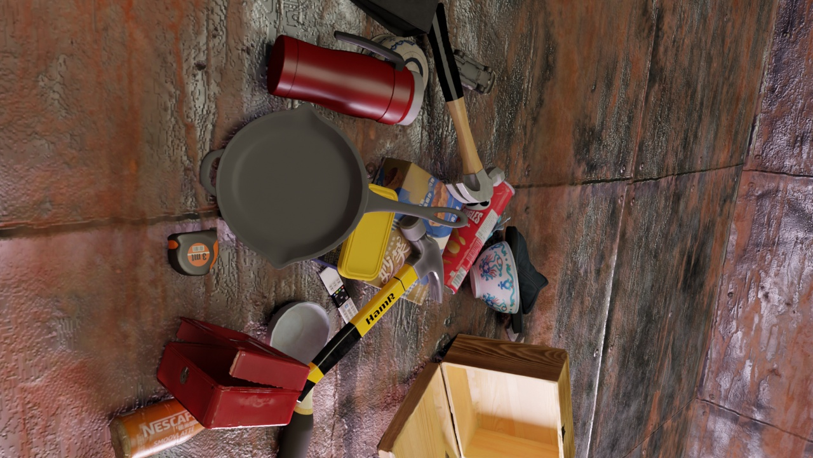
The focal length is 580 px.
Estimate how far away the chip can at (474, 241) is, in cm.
109.3
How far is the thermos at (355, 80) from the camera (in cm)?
77.7
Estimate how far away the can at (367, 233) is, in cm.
85.6
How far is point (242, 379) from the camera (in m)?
0.692
